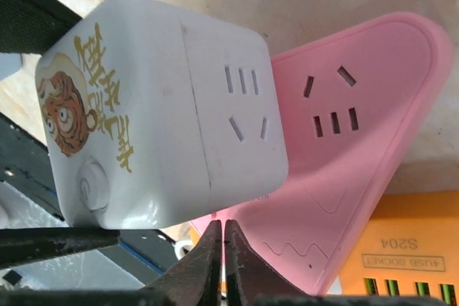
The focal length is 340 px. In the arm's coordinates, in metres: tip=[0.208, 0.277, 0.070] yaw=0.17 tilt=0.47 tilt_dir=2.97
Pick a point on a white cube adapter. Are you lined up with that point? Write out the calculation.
White cube adapter: pixel (154, 79)
Going straight down, the gripper lands at: (270, 155)
Offset right in the image ≈ -0.001 m
Offset up in the image ≈ 0.080 m
Image right, in the arm's axes = (cos(yaw), sin(yaw)) = (cos(0.17), sin(0.17)) = (0.986, 0.169)
Image up, in the arm's axes = (-sin(yaw), cos(yaw)) = (-0.169, 0.986)
Move = offset right · image right + offset up · image up = -0.001 · (0.986, 0.169) + 0.080 · (-0.169, 0.986) = (-0.015, 0.079) m
Goal = tip + move = (0.208, 0.277) + (-0.015, 0.079) = (0.193, 0.356) m
Length of the move = √((-0.015)² + 0.079²) = 0.080 m
Lined up (within 0.02 m)? 0.080 ≥ 0.02, so no
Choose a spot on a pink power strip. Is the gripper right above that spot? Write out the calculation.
Pink power strip: pixel (359, 81)
Going straight down, the gripper lands at: (270, 155)
Offset right in the image ≈ 0.039 m
Offset up in the image ≈ 0.067 m
Image right, in the arm's axes = (cos(yaw), sin(yaw)) = (cos(0.17), sin(0.17)) = (0.986, 0.169)
Image up, in the arm's axes = (-sin(yaw), cos(yaw)) = (-0.169, 0.986)
Move = offset right · image right + offset up · image up = 0.039 · (0.986, 0.169) + 0.067 · (-0.169, 0.986) = (0.027, 0.073) m
Goal = tip + move = (0.208, 0.277) + (0.027, 0.073) = (0.235, 0.350) m
Length of the move = √(0.027² + 0.073²) = 0.078 m
Lined up (within 0.02 m)? 0.078 ≥ 0.02, so no
